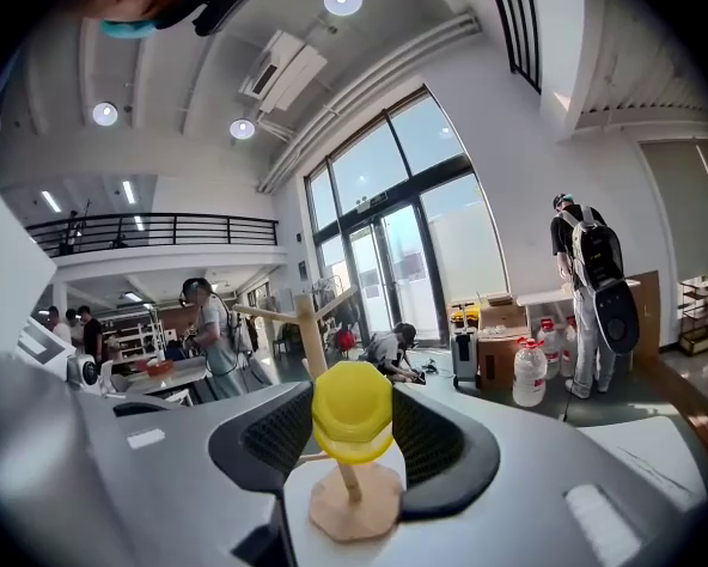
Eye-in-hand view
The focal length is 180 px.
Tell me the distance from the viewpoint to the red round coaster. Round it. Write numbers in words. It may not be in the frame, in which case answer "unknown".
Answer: unknown
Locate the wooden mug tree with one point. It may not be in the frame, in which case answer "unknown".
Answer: (303, 330)
